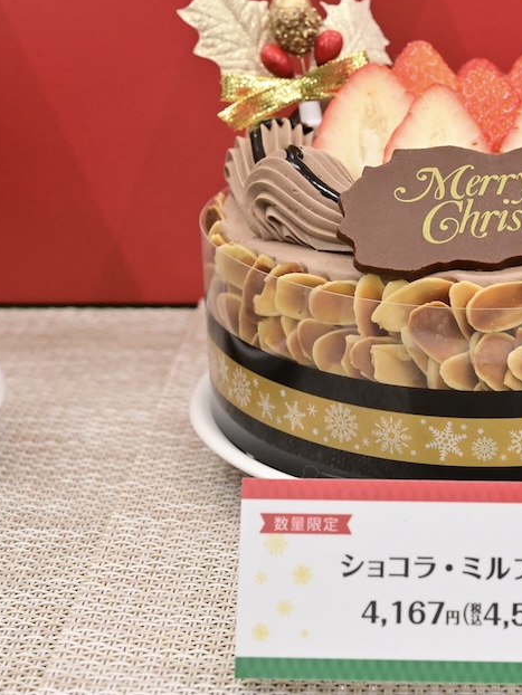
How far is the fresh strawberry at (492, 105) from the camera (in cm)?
47.7
